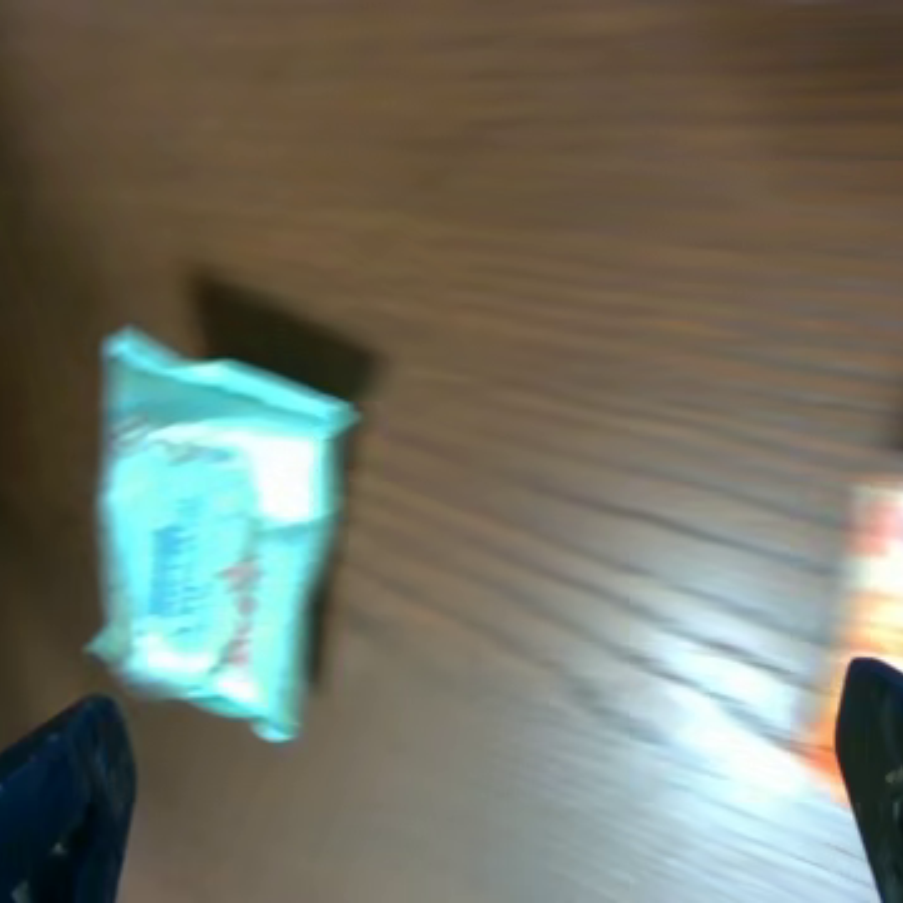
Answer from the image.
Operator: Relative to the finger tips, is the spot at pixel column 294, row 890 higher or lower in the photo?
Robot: lower
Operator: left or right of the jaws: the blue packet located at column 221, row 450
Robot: left
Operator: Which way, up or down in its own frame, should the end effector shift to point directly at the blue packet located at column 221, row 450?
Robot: down
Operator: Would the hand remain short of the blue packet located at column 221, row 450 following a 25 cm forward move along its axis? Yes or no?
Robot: no
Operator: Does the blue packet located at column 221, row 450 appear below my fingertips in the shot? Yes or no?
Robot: no
